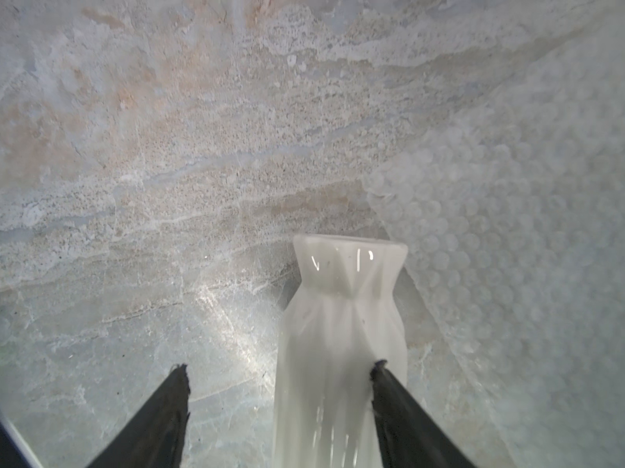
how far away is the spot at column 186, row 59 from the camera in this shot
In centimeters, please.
15.1
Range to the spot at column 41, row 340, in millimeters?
156
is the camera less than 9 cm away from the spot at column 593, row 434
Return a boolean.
False
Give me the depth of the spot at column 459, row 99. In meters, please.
0.155
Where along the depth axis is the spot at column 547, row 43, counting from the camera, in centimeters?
15.5
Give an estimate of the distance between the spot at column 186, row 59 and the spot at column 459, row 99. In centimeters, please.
16.0
